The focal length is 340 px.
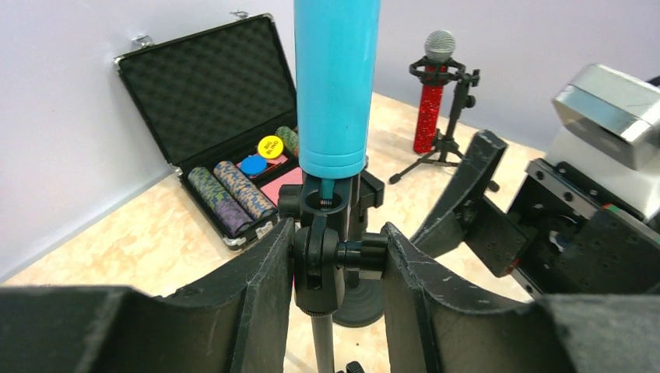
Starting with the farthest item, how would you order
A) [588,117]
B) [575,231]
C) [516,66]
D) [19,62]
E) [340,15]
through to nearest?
[516,66] → [19,62] → [575,231] → [588,117] → [340,15]

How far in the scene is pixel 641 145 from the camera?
14.0cm

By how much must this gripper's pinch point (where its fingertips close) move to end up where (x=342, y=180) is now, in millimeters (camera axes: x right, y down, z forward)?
(3, -22, 3)

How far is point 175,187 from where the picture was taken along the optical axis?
0.647m

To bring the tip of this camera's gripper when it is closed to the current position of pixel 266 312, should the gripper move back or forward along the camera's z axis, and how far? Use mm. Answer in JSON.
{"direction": "back", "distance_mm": 63}

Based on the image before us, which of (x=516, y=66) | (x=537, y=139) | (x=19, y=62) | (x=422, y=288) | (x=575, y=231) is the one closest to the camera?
(x=422, y=288)

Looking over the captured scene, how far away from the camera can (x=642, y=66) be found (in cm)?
57.6

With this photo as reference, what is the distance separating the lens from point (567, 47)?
0.624 meters

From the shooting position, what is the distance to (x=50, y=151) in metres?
0.519

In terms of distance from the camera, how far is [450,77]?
22.03 inches

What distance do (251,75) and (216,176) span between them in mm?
216

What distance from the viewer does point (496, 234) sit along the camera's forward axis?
0.775ft

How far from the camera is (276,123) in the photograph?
719 millimetres

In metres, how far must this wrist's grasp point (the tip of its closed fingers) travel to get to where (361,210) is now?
0.187

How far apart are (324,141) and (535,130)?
766mm

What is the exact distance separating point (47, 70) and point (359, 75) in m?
0.560

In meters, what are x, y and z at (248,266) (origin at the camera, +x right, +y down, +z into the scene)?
(-0.024, 0.022, 0.092)

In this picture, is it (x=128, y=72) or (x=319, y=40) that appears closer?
(x=319, y=40)

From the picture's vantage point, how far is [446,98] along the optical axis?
835 mm

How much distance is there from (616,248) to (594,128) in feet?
0.210

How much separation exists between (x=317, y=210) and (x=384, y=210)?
0.466 m

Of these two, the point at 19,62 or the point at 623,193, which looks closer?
the point at 623,193

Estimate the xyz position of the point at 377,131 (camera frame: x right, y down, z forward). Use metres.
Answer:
(0.094, -0.124, 0.758)

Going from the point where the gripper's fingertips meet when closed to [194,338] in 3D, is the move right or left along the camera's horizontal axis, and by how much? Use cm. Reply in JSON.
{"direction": "left", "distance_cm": 2.1}

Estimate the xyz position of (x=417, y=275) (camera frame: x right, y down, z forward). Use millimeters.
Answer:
(21, 23, 86)

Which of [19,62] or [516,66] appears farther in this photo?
[516,66]

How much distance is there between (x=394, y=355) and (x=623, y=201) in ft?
0.492
